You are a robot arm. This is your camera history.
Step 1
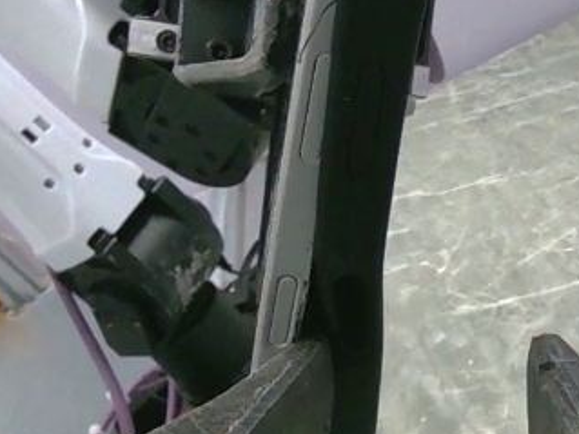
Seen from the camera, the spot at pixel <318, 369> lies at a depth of fourteen centimetres.
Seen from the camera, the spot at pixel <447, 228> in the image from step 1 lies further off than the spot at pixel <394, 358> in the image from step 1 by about eight centimetres.
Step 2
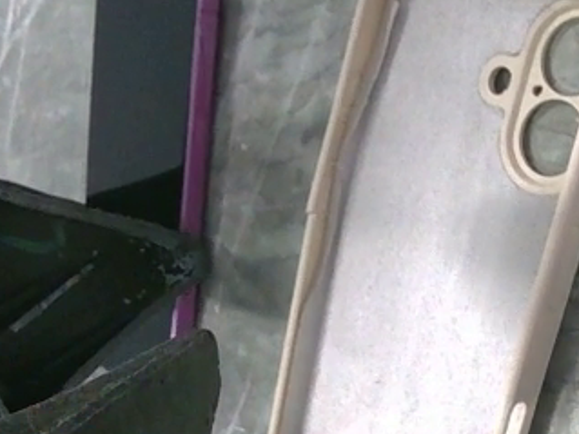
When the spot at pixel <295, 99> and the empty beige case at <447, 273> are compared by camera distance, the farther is the spot at pixel <295, 99>.
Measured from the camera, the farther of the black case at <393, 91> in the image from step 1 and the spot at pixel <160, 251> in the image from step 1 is the spot at pixel <160, 251> in the image from step 1.
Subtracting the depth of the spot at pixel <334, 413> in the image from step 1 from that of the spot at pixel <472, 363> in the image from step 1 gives thirty-one centimetres.
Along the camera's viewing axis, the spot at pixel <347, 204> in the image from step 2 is twenty-one centimetres out.
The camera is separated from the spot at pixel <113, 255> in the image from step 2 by twenty-four centimetres.
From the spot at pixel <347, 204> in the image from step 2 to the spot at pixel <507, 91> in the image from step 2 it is six centimetres.
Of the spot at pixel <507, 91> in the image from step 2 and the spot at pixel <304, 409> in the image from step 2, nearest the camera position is the spot at pixel <507, 91> in the image from step 2.
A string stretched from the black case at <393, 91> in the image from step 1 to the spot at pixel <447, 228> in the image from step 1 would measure forty-seven centimetres.
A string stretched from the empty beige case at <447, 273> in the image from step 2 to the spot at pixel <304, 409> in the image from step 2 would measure seven centimetres.
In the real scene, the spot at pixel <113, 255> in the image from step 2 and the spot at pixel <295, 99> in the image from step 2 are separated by seven centimetres, point to point.
